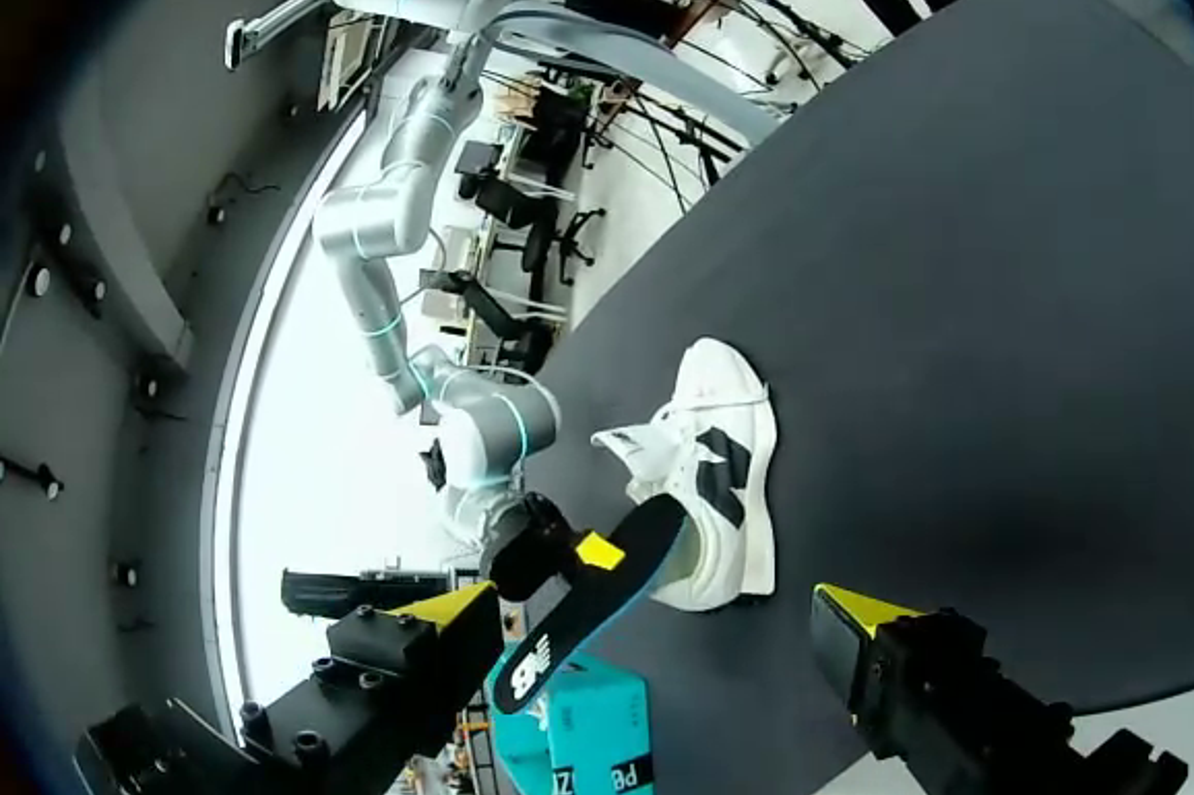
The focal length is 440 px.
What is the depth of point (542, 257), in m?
3.018
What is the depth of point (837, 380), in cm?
37.9
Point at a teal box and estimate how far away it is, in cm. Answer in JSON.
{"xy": [581, 769], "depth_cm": 46.3}
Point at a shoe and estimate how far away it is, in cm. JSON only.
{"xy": [705, 449], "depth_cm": 41.4}
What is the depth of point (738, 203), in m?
0.523
